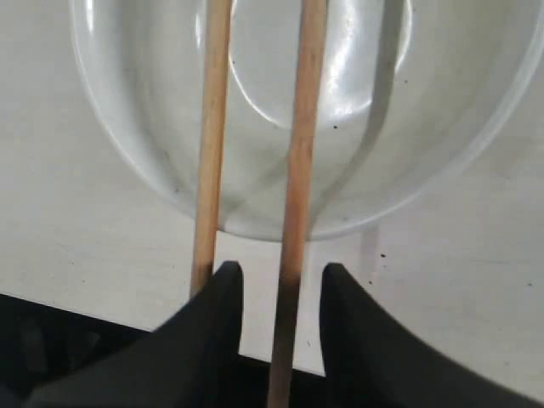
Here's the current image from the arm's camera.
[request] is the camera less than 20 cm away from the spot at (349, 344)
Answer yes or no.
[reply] yes
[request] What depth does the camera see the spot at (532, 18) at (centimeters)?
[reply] That's 8.9 cm.
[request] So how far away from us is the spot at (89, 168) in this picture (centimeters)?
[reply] Around 20.9 cm.
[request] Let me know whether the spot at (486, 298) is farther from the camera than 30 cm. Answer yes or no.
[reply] no
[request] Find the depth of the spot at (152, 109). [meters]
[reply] Somewhere near 0.144 m.
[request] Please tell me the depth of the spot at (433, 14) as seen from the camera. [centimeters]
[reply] Somewhere near 13.3 cm.
